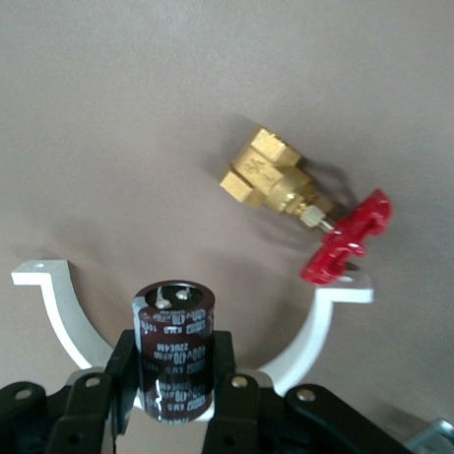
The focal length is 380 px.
Q1. I'd like to know the width of the dark cylindrical capacitor at (172, 310).
Options: 5.1 cm | 2.7 cm | 1.4 cm
A1. 2.7 cm

Q2. The dark cylindrical capacitor at (172, 310) — how long is it?
Options: 12.7 cm | 5.3 cm | 8.2 cm
A2. 5.3 cm

Q3. How far is the dark cylindrical capacitor at (172, 310) from where the picture was taken?
Options: 42.1 cm | 73.8 cm | 13.7 cm | 24.0 cm
A3. 13.7 cm

